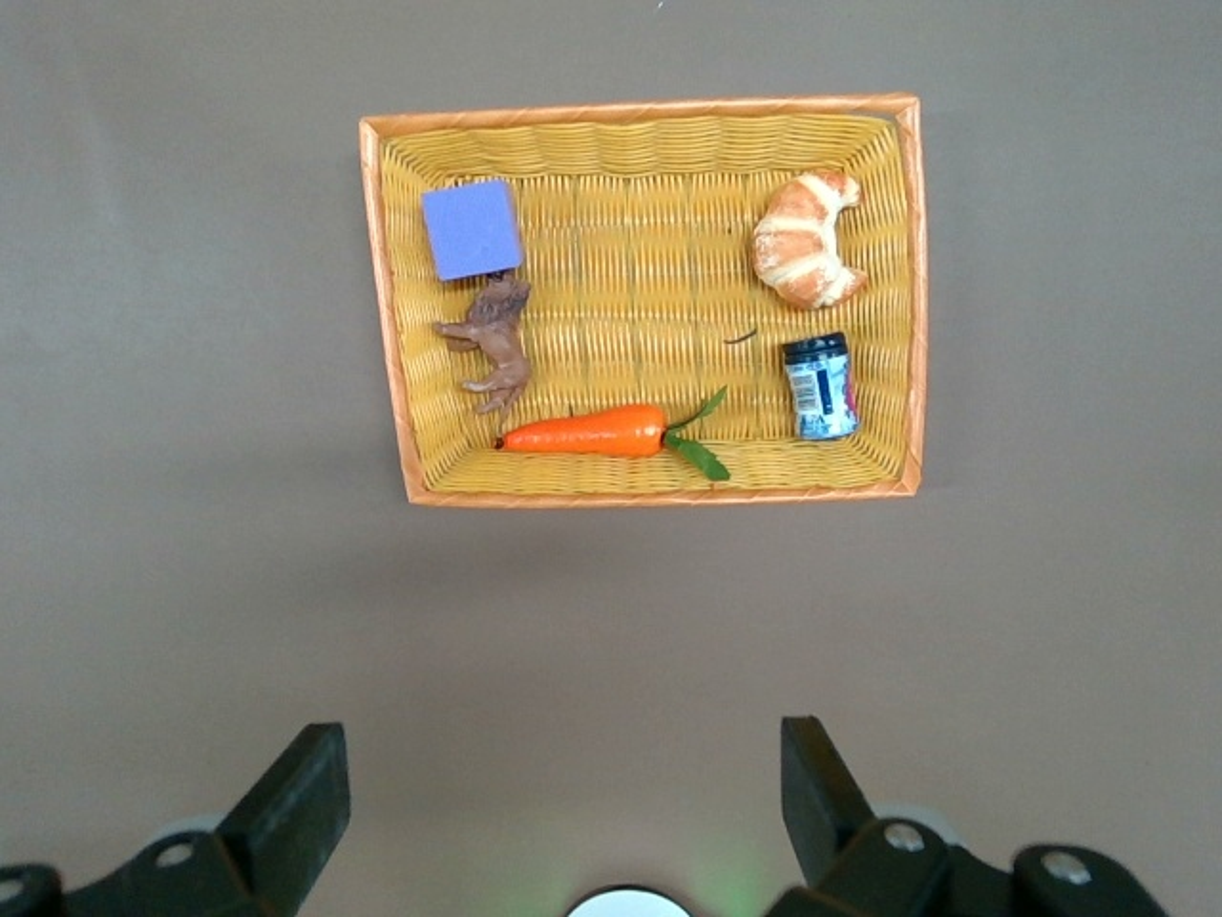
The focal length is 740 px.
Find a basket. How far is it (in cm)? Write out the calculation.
Location: (638, 199)
Edge pixels: (381, 314), (926, 294)
Span in the image = √((926 - 381)² + (314 - 294)²) = 545 px
Real span ≈ 39.3 cm
Distance from the camera = focal length · real span / span in the image = 740 · 39.3 / 545 = 53.4 cm
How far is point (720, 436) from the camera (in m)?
0.611
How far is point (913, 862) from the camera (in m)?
0.099
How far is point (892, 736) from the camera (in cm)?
66.4
